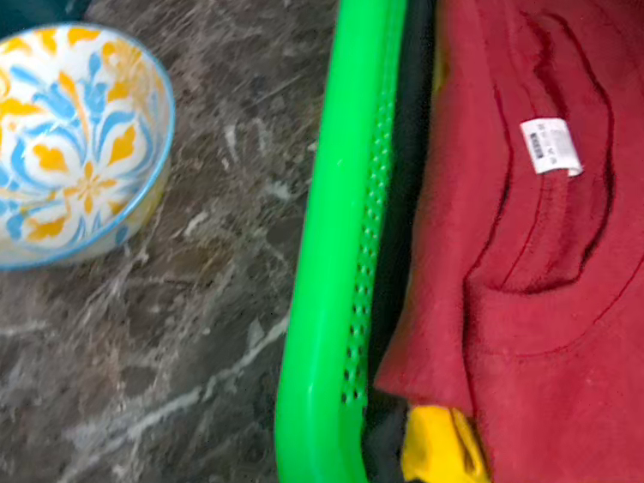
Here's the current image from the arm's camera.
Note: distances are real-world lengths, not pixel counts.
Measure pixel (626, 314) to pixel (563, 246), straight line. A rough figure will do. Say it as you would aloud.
Three centimetres
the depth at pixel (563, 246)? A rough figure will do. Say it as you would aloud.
Twenty-one centimetres
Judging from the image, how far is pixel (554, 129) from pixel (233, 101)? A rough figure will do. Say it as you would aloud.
Nineteen centimetres
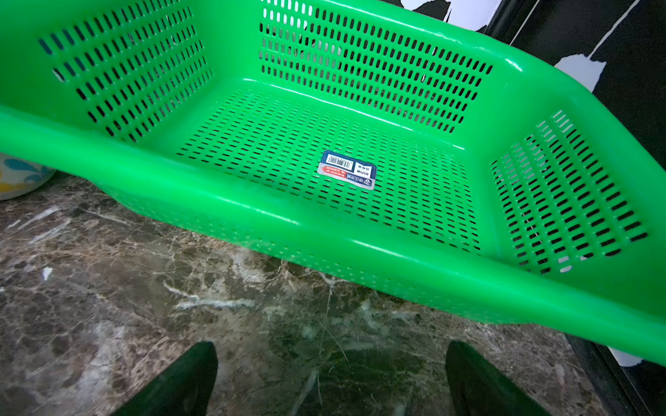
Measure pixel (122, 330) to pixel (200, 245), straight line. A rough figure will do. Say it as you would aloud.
Six centimetres
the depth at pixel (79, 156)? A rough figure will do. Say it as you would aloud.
Eight centimetres
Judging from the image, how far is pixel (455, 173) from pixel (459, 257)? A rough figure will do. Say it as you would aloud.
Twenty centimetres
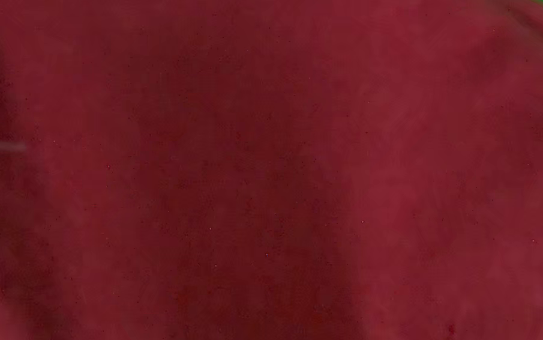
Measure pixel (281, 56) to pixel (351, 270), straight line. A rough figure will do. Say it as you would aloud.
Five centimetres
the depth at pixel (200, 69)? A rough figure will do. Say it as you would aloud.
Nine centimetres
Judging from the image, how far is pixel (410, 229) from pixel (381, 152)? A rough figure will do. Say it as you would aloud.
Two centimetres
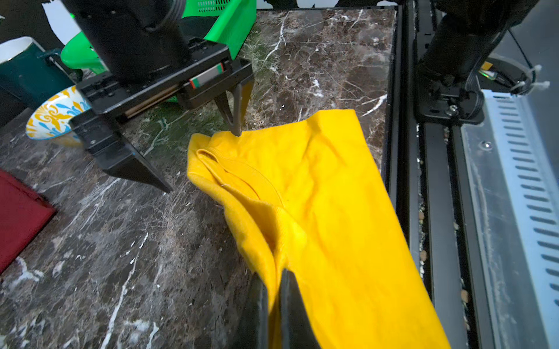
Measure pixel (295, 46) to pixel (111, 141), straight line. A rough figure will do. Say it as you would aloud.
Thirty-seven centimetres
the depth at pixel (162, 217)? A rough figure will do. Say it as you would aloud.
Twenty-four centimetres
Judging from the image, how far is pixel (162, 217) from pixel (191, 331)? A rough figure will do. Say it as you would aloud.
Twelve centimetres
